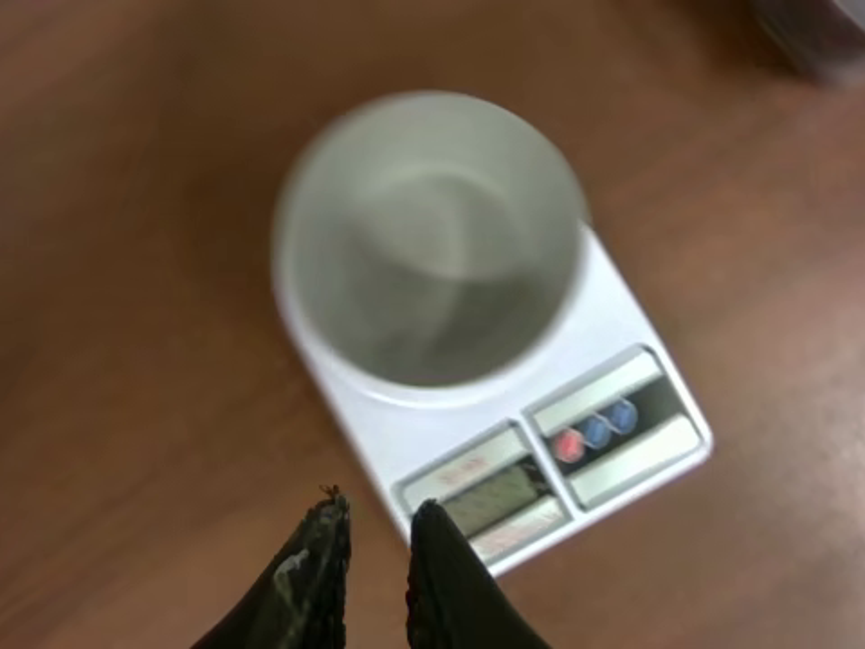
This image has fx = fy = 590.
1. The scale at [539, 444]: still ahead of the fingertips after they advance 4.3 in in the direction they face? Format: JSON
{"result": true}
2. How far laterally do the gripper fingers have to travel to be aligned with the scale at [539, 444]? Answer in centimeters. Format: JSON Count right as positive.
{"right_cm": 7}
